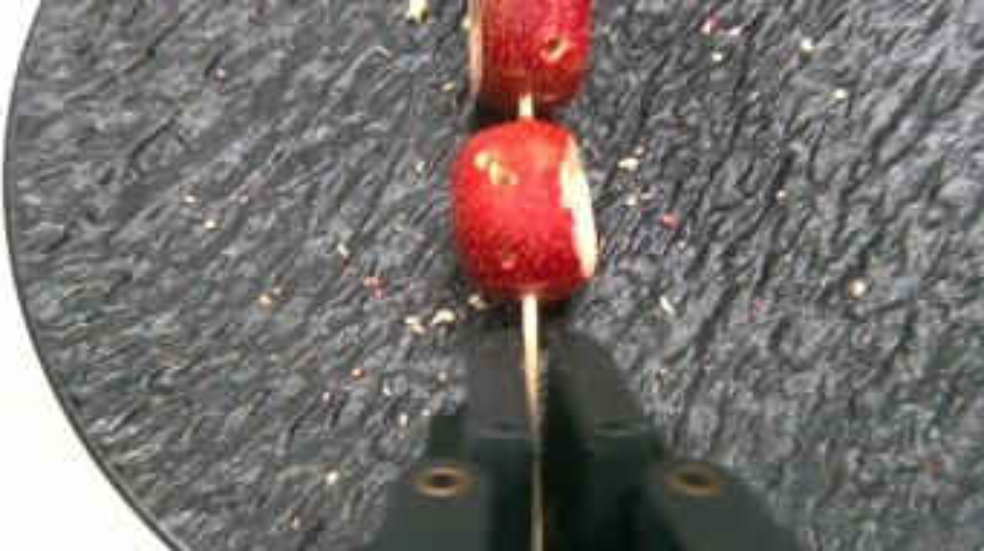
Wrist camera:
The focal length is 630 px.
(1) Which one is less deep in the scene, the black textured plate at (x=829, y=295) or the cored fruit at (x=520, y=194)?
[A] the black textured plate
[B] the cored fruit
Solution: B
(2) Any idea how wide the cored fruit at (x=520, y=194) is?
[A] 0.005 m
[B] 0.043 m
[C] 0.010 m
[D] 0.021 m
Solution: D
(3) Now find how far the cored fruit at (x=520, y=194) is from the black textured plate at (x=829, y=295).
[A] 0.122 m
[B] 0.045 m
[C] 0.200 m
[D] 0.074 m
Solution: D
